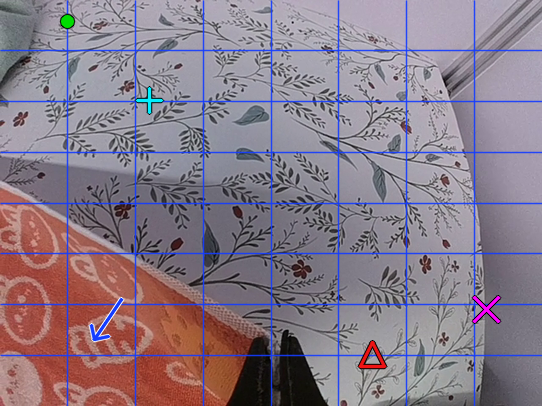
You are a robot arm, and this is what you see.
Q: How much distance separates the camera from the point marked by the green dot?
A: Estimated at 8.8 inches.
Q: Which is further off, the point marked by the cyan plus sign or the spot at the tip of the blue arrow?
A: The point marked by the cyan plus sign sits farther back.
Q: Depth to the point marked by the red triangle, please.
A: About 7.9 inches from the camera.
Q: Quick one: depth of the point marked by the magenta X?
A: Depth: 10.7 inches.
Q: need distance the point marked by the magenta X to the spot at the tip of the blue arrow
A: 15.9 inches
